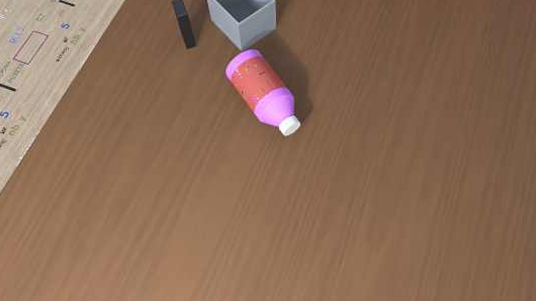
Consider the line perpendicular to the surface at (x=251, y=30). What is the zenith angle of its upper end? Approx. 90 degrees
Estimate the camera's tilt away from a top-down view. Approx. 23 degrees
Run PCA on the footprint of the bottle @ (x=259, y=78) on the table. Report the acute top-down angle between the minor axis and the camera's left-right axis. Approx. 29 degrees
